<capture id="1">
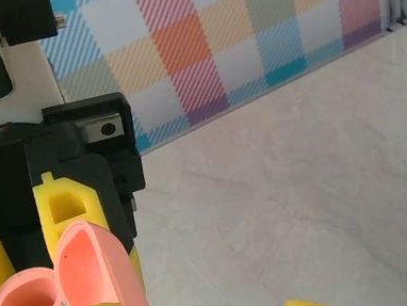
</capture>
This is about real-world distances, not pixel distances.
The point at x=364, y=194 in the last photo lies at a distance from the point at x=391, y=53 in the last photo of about 0.322m.
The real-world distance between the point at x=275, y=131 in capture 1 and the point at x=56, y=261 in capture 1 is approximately 0.581m.
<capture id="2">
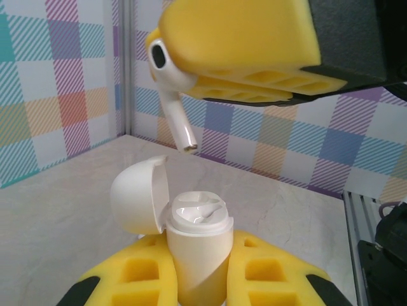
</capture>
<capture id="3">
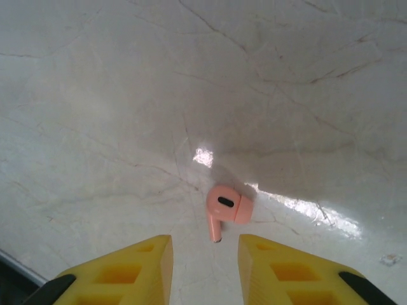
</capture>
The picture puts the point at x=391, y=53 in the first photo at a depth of 0.724m.
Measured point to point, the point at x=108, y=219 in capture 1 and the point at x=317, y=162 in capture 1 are 0.499m apart.
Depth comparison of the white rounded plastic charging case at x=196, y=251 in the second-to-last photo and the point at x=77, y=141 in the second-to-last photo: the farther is the point at x=77, y=141 in the second-to-last photo.
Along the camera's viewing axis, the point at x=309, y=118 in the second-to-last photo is 0.672m out.
